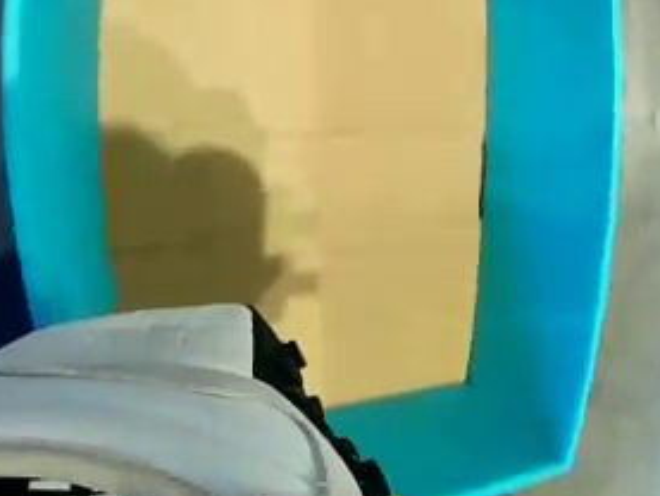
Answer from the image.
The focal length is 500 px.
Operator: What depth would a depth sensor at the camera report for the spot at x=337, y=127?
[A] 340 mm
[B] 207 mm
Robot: A
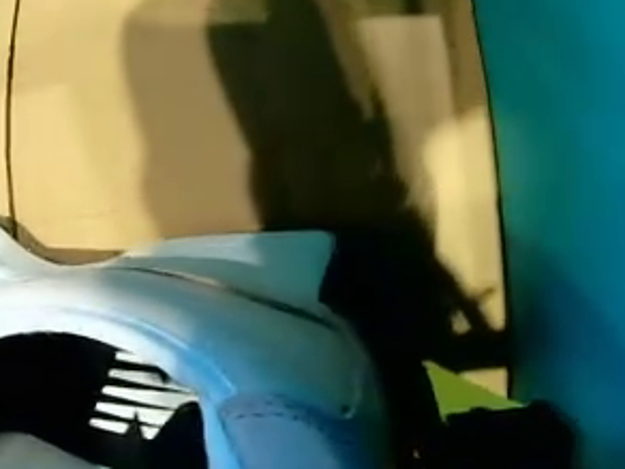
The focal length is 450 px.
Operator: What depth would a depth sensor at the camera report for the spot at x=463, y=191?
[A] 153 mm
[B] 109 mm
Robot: A
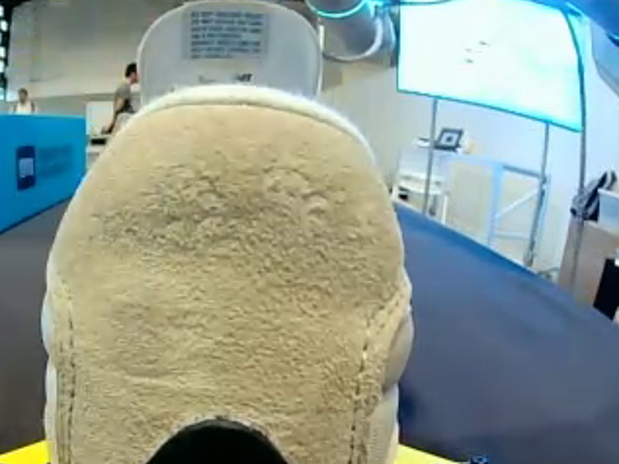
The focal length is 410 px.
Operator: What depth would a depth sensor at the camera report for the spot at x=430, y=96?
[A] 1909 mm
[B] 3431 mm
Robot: A
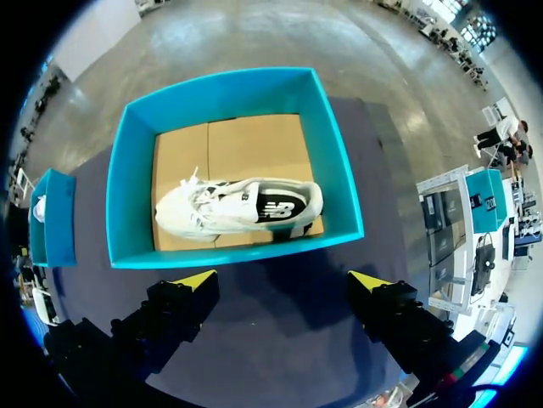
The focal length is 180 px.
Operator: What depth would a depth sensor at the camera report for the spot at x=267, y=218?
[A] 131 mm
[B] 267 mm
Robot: B
